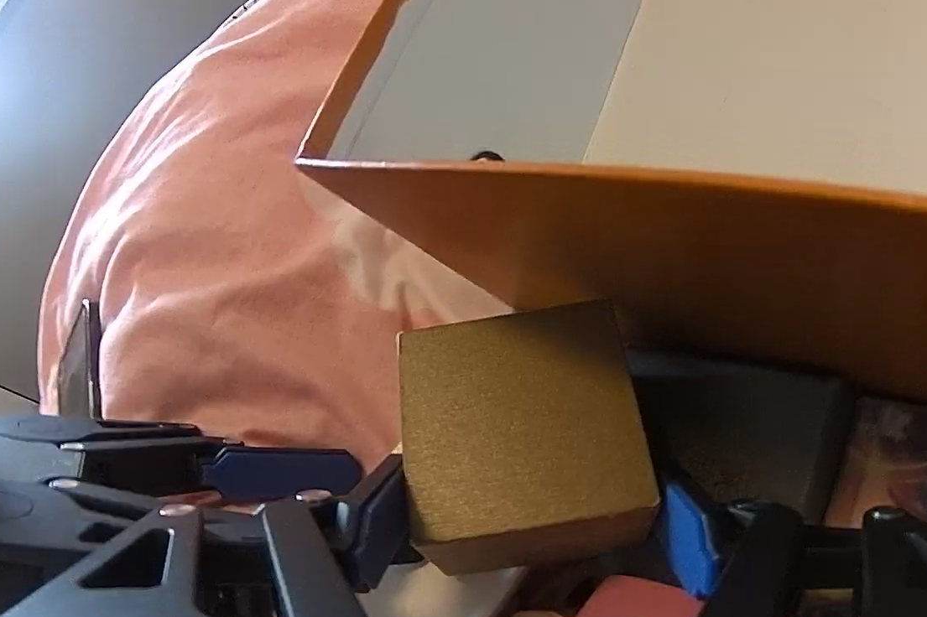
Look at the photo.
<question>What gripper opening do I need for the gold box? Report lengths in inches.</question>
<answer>2.1 inches</answer>
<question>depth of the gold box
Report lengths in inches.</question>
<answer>5.3 inches</answer>
